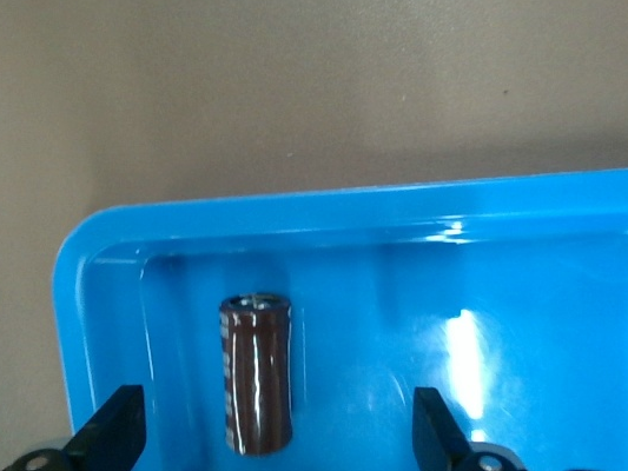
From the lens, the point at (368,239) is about 19 cm away.
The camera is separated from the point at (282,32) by 19 cm.
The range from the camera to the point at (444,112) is 19 cm.
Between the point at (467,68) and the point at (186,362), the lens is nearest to the point at (467,68).
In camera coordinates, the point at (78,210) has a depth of 22 cm.
